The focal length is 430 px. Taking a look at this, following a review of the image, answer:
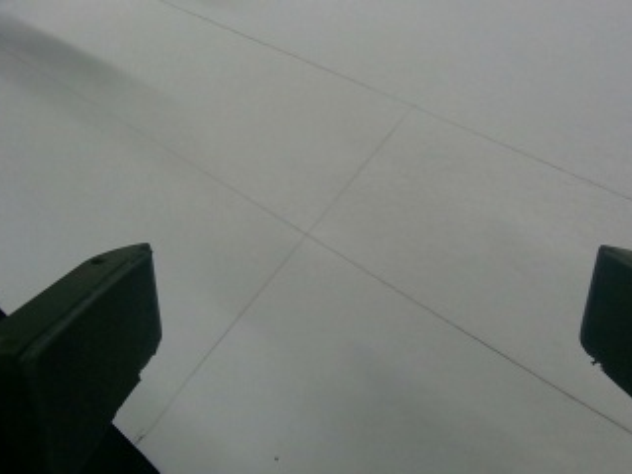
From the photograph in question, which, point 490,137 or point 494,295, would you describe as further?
point 490,137

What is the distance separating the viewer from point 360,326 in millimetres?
176

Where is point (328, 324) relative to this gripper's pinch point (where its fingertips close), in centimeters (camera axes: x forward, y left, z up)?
(6.6, 0.7, -3.0)

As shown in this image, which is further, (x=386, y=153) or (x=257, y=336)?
(x=386, y=153)

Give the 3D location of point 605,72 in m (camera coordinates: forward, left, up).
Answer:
(0.220, -0.153, 0.087)

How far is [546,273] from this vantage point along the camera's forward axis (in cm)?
17.5

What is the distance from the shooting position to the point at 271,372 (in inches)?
6.80

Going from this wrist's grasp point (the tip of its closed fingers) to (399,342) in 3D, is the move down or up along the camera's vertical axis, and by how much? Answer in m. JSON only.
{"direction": "down", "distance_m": 0.036}

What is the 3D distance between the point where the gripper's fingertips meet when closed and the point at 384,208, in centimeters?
9.2

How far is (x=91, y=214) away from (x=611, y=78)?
0.278m

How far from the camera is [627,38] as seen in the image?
0.229 metres

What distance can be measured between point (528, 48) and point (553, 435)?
200 mm

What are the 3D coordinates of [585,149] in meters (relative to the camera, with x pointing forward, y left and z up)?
(0.199, -0.129, 0.042)

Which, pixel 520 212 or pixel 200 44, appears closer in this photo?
pixel 520 212

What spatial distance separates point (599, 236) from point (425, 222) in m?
0.073

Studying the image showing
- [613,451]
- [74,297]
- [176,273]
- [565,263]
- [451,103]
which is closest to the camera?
[74,297]

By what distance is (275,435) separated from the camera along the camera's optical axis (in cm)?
16.2

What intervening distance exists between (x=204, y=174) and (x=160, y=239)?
4.1 cm

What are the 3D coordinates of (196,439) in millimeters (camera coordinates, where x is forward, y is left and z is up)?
(165, 45, -77)

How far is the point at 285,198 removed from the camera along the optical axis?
0.691ft

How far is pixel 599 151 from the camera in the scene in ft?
0.649

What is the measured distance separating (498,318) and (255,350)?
0.099 metres

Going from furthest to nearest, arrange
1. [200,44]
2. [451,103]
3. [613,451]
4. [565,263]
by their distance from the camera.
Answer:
[200,44], [451,103], [565,263], [613,451]

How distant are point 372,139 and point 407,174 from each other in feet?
0.094

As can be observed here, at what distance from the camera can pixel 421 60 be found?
0.242 m

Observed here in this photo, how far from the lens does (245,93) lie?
24.9 centimetres

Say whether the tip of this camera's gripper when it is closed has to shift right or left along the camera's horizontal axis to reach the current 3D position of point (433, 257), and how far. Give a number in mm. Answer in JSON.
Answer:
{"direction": "right", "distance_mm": 39}
